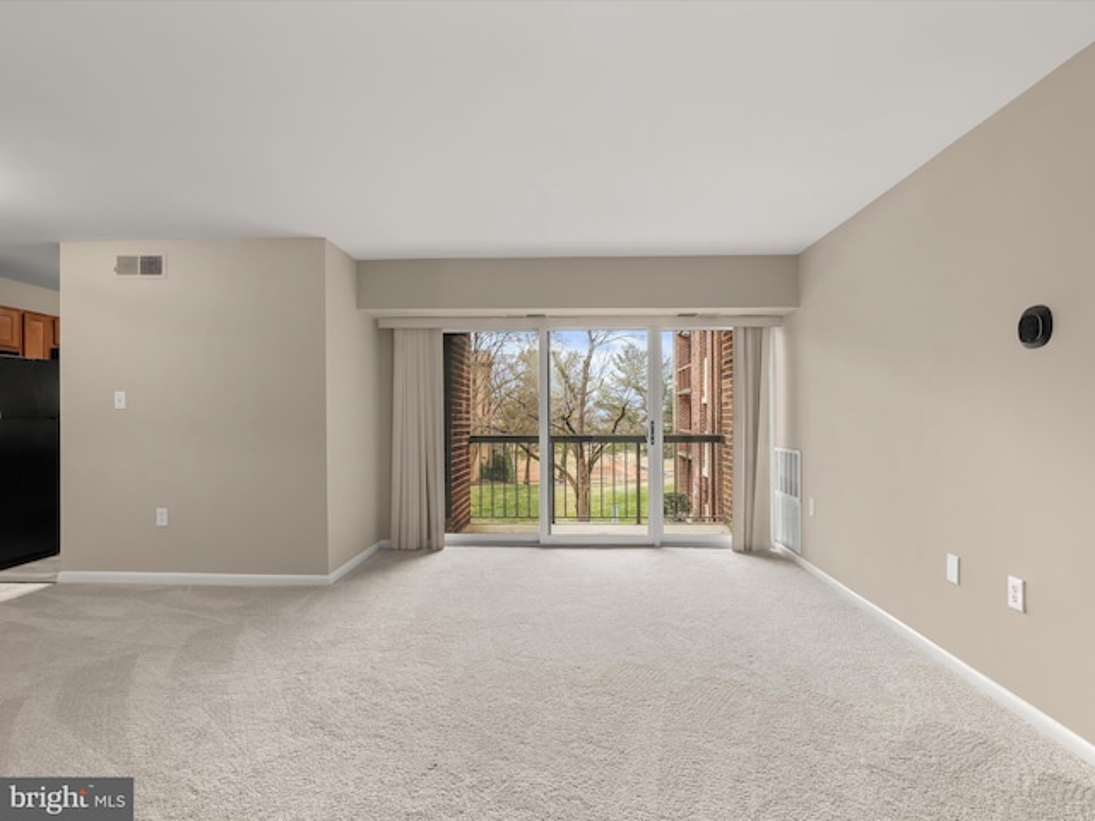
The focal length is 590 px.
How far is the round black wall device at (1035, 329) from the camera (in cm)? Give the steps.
Edges: (1035, 305), (1035, 349)
True size ≈ 15.7 cm
Size in pixels = 349 - 305 = 44 px
Distance from the camera = focal length * true size / size in pixels = 590 * 15.7 / 44 = 210.5 cm
